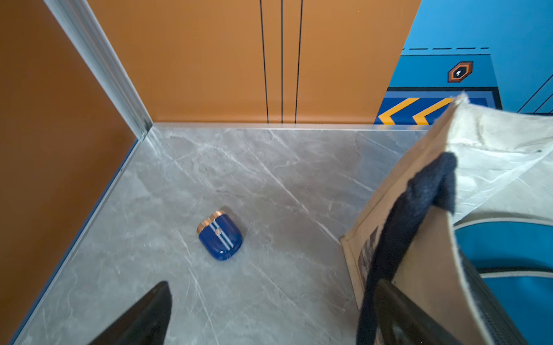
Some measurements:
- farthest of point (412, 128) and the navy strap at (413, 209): Point (412, 128).
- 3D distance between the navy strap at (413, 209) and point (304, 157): 35.8 cm.
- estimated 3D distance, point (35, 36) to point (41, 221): 27.5 cm.
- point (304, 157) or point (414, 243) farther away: Point (304, 157).
